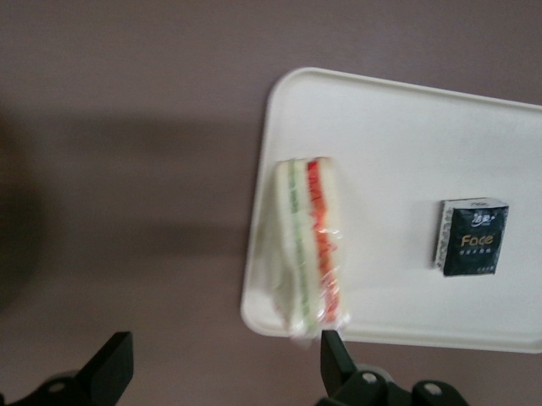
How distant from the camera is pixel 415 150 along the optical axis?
30.8 centimetres

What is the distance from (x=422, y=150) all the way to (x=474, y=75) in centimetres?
7.7

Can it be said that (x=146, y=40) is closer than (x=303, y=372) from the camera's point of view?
Yes

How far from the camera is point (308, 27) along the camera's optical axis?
0.890 feet

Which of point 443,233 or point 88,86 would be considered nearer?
point 88,86

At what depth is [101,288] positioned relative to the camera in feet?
1.093

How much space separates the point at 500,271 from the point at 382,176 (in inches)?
7.09

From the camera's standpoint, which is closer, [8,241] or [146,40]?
[146,40]

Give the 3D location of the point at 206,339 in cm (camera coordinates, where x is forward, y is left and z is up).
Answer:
(36.1, 7.4, -14.6)

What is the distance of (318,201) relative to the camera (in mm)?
283

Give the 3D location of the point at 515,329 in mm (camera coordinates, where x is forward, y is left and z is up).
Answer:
(383, -283, -143)

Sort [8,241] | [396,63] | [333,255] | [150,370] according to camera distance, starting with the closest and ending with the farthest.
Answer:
[333,255] < [396,63] < [8,241] < [150,370]

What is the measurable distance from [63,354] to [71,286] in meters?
0.088

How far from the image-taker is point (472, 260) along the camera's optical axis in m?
0.326

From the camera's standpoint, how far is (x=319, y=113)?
0.291 metres

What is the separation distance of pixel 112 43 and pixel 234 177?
14.7cm

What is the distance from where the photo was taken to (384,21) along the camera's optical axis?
0.898ft

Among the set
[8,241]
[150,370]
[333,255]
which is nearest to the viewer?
[333,255]

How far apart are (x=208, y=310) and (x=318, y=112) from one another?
0.230 m

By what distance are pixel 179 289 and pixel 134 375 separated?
0.125m

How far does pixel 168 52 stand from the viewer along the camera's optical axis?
27.0 cm

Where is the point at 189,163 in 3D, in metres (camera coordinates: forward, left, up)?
(0.300, 0.077, 0.040)

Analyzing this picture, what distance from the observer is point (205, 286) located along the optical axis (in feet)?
1.115
